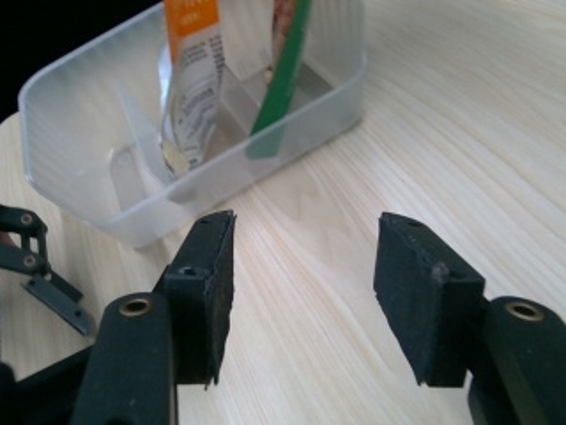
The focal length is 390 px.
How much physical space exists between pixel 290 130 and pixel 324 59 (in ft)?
0.351

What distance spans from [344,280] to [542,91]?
201 millimetres

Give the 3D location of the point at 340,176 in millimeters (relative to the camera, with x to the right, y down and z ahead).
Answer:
(42, -27, 285)

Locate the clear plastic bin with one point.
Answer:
(115,204)

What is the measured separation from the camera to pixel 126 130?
0.353m

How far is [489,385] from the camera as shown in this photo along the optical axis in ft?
0.217

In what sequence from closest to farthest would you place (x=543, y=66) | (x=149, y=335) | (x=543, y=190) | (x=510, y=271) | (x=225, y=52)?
(x=149, y=335), (x=510, y=271), (x=543, y=190), (x=543, y=66), (x=225, y=52)

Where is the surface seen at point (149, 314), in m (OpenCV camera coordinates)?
(-0.023, 0.017, 0.065)

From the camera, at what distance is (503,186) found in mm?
249

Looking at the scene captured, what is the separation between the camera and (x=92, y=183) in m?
0.319

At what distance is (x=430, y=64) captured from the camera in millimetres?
325

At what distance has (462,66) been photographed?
0.315 metres

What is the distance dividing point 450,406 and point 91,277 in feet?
0.838

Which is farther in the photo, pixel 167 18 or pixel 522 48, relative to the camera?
pixel 522 48

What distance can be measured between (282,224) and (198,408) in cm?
12.8

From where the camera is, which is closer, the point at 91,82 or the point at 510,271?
the point at 510,271

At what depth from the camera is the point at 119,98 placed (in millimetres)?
331

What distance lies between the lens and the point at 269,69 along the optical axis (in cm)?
36.9
